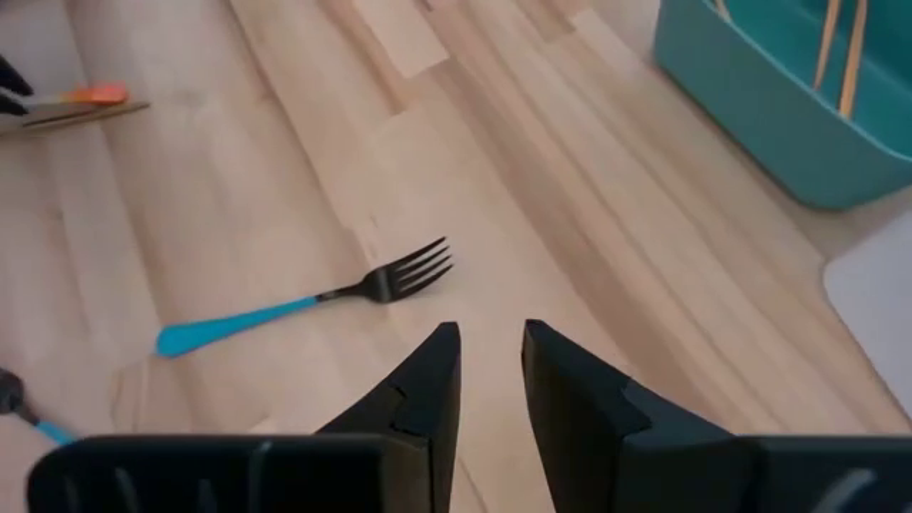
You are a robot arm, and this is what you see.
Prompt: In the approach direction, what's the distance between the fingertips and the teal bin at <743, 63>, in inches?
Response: 8 in

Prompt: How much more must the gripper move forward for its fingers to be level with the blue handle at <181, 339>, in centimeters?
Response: 16 cm

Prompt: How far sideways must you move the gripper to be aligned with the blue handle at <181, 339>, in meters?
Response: left 0.19 m

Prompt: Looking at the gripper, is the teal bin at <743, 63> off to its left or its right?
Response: right

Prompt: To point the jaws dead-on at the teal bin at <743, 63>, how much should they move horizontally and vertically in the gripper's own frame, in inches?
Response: right 6 in; up 3 in

